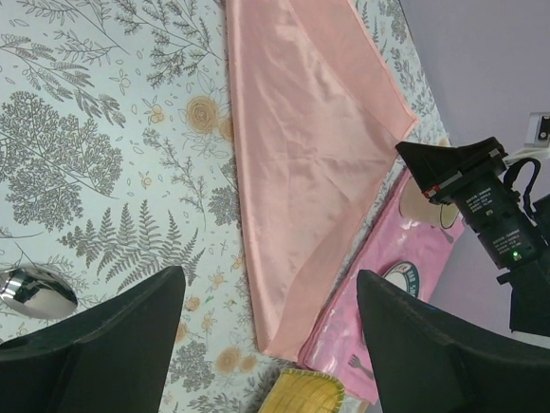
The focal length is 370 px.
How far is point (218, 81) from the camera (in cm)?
40.4
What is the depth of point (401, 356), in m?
0.098
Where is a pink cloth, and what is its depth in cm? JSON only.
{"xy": [322, 116], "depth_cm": 52.1}
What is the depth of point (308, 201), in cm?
54.6
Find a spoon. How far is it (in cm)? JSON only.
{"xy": [34, 291], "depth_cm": 31.3}
